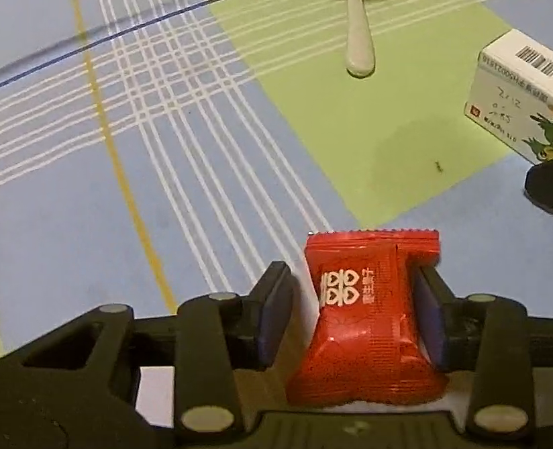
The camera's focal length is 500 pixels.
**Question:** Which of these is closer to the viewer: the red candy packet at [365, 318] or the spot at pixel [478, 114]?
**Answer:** The red candy packet at [365, 318].

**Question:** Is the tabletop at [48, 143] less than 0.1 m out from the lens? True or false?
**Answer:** False.

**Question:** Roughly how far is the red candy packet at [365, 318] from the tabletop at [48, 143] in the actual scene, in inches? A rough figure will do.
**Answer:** Approximately 7 in.

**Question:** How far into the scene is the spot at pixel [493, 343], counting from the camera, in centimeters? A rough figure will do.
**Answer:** Approximately 8 cm.

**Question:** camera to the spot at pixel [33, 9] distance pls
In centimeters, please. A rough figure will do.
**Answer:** Approximately 28 cm.

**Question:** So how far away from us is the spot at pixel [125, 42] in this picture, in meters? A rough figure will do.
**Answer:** Approximately 0.25 m.

